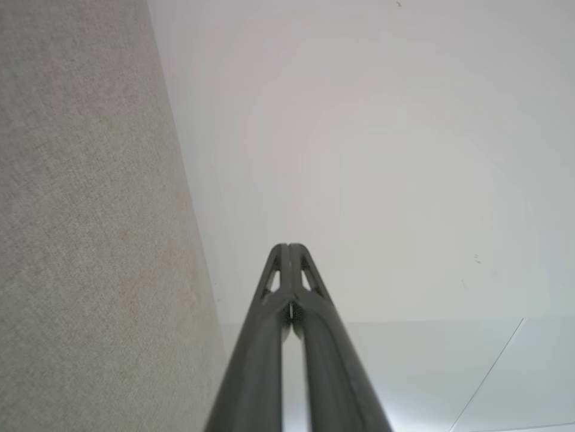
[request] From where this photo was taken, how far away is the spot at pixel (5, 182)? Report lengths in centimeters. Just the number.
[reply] 14.6
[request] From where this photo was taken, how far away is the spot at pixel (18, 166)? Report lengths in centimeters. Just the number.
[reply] 15.3
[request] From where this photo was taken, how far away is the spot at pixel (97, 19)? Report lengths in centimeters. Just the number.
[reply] 21.5
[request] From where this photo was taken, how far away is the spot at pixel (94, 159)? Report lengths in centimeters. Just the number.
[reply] 21.0
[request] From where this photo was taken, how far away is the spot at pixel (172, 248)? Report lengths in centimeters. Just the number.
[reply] 33.9
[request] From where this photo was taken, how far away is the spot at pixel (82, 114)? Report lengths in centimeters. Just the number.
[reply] 19.9
